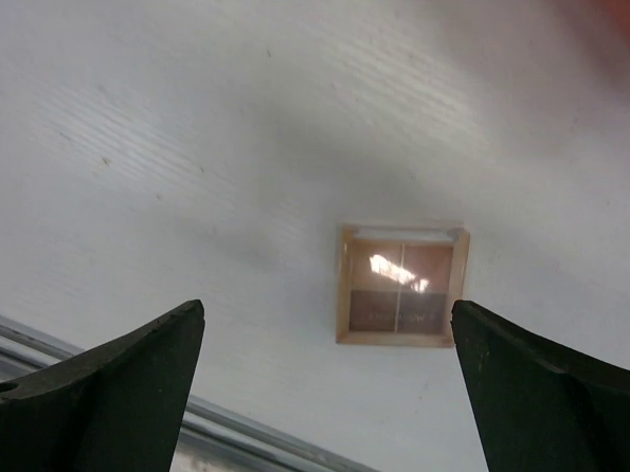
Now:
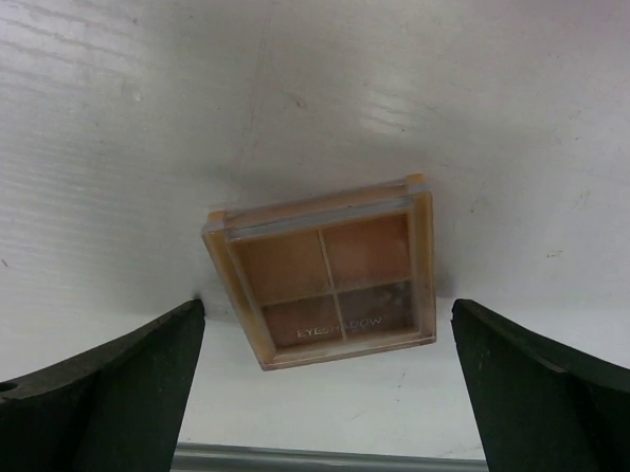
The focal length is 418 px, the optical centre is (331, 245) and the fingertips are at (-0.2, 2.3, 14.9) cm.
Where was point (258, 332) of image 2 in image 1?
[344, 310]
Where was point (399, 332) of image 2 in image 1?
[431, 334]
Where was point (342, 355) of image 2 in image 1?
[389, 344]
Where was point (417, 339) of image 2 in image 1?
[442, 343]
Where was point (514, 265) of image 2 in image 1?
[511, 305]
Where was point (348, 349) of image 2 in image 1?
[394, 340]
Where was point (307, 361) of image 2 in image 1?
[368, 340]
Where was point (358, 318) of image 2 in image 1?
[409, 312]
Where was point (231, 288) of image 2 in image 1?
[342, 269]
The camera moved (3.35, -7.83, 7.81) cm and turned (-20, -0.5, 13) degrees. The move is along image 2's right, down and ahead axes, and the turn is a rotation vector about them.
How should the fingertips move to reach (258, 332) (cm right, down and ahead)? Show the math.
In image 1: (344, 310)
Lens distortion: small
With the camera's turn undone = (344, 310) rotated by (20, 0.5, -13) degrees = (345, 159)
Disparity in y = 159 - 332 = -173 px
Pixels from centre = 159 - 245 = -86 px
Depth = (focal length * move down - pixels from centre * move ahead) / disparity = (418 * (-7.83) - (-86) * 7.81) / (-173) = (-3272.94 - (-671.66)) / (-173) = -2601.28 / (-173) = 15.0 cm
Right of the camera = (x - centre x) * depth / focal length = (258 - 331) * 15.0 / 418 = -2.6 cm
Down from the camera = (y - centre y) * depth / focal length = (332 - 245) * 15.0 / 418 = 3.1 cm
From the fingertips = (right, down, depth) - fingertips = (-2.6, 3.1, 15.0) - (-0.2, 2.3, 14.9) = (-2.4, 0.8, 0.1) cm
Between the fingers? maybe
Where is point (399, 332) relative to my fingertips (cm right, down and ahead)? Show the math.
In image 1: (431, 334)
Lens distortion: small
With the camera's turn undone = (431, 334) rotated by (20, 0.5, -13) degrees = (435, 162)
Disparity in y = 162 - 332 = -170 px
Pixels from centre = 162 - 245 = -83 px
Depth = (focal length * move down - pixels from centre * move ahead) / disparity = (418 * (-7.83) - (-83) * 7.81) / (-170) = (-3272.94 - (-648.23)) / (-170) = -2624.71 / (-170) = 15.4 cm
Right of the camera = (x - centre x) * depth / focal length = (399 - 331) * 15.4 / 418 = 2.5 cm
Down from the camera = (y - centre y) * depth / focal length = (332 - 245) * 15.4 / 418 = 3.2 cm
From the fingertips = (right, down, depth) - fingertips = (2.5, 3.2, 15.4) - (-0.2, 2.3, 14.9) = (2.7, 0.9, 0.5) cm
Between the fingers? maybe
